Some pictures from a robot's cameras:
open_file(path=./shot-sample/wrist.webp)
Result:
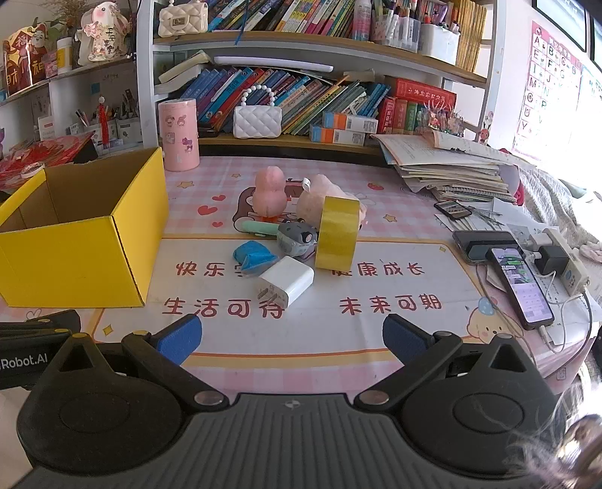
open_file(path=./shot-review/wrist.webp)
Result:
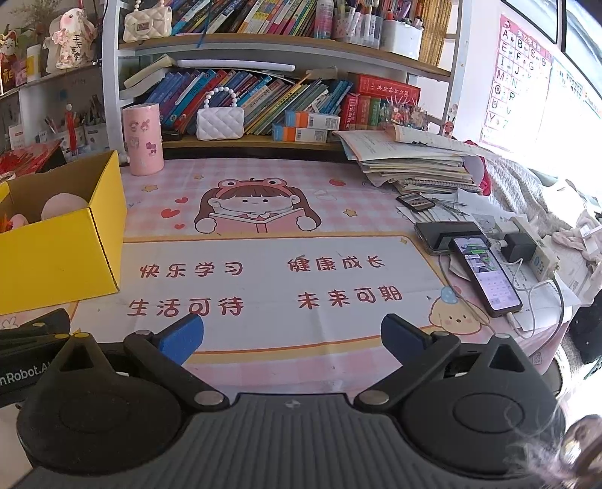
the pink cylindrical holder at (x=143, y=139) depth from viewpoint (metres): 0.528
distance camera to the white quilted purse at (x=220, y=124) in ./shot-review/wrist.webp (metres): 0.661
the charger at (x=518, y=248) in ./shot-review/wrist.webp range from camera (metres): 0.388
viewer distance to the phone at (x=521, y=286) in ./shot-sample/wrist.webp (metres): 0.322
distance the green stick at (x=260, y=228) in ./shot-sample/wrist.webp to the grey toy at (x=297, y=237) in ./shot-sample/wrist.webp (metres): 0.078
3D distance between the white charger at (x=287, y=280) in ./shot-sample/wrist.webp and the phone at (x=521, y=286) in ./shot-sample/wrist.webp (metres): 0.363
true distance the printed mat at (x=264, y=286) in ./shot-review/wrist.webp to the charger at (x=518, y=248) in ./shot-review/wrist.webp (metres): 0.457
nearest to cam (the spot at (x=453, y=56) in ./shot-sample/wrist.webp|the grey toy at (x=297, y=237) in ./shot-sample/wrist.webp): grey toy at (x=297, y=237) in ./shot-sample/wrist.webp
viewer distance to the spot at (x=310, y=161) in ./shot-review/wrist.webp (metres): 0.718
